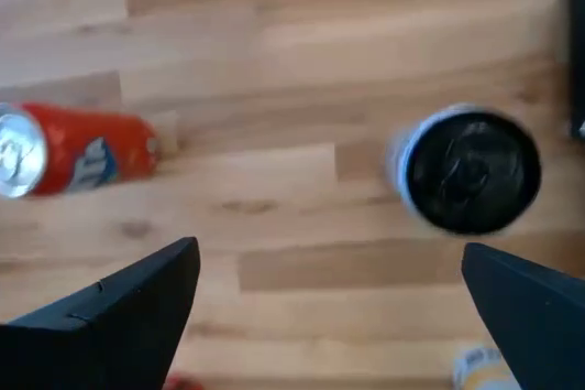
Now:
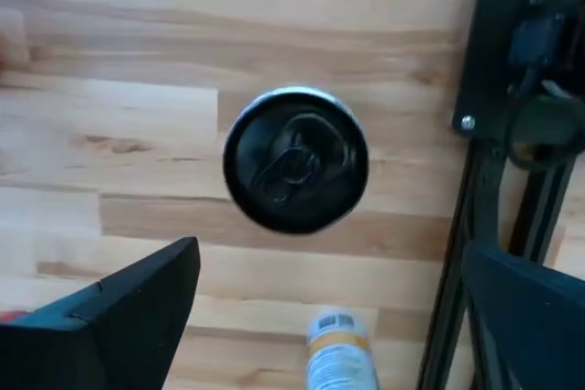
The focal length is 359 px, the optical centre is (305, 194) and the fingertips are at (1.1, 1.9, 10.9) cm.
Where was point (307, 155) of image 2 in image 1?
[481, 162]
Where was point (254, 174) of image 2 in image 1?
[434, 187]
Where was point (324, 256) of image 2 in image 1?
[457, 287]
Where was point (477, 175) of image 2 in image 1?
out of view
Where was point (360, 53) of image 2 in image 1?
[463, 87]
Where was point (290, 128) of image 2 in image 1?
[461, 142]
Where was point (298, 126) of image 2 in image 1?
[469, 139]
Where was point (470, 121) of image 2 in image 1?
out of view
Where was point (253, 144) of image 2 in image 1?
[429, 162]
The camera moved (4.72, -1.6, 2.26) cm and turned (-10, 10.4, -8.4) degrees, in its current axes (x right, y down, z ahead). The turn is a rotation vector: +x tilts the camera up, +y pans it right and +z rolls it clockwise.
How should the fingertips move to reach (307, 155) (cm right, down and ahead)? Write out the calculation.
In image 1: (481, 162)
Lens distortion: small
With the camera's turn undone = (481, 162) rotated by (10, -10.4, 8.4) degrees = (416, 122)
Disparity in x = 416 - 307 = 109 px
Pixels from centre = 416 - 305 = 111 px
Depth = (focal length * move right - pixels from centre * move ahead) / disparity = (359 * 4.72 - 111 * 2.26) / 109 = (1694.48 - 250.86) / 109 = 1443.62 / 109 = 13.2 cm
Right of the camera = (x - centre x) * depth / focal length = (307 - 305) * 13.2 / 359 = 0.1 cm
Down from the camera = (y - centre y) * depth / focal length = (155 - 194) * 13.2 / 359 = -1.4 cm
Offset = (right, down, depth) - fingertips = (0.1, -1.4, 13.2) - (1.1, 1.9, 10.9) = (-1.0, -3.3, 2.3) cm
Would the fingertips close on that exact spot? no
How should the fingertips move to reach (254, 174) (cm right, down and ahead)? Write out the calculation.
In image 1: (434, 187)
Lens distortion: small
With the camera's turn undone = (434, 187) rotated by (10, -10.4, 8.4) degrees = (370, 139)
Disparity in x = 370 - 254 = 116 px
Pixels from centre = 370 - 305 = 65 px
Depth = (focal length * move right - pixels from centre * move ahead) / disparity = (359 * 4.72 - 65 * 2.26) / 116 = (1694.48 - 146.9) / 116 = 1547.58 / 116 = 13.3 cm
Right of the camera = (x - centre x) * depth / focal length = (254 - 305) * 13.3 / 359 = -1.9 cm
Down from the camera = (y - centre y) * depth / focal length = (174 - 194) * 13.3 / 359 = -0.7 cm
Offset = (right, down, depth) - fingertips = (-1.9, -0.7, 13.3) - (1.1, 1.9, 10.9) = (-3.0, -2.6, 2.4) cm
Would the fingertips close on that exact spot? no
